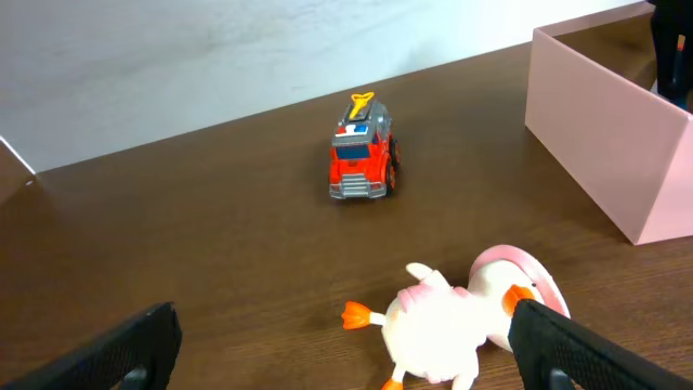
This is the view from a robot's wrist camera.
Can you confirm the red toy fire truck lies to the right of the end effector?
Yep.
Forward distance along the approach axis, fingertips to the red toy fire truck?
0.234 metres.
camera to the pink-and-white duck toy distance pls
0.192 metres.
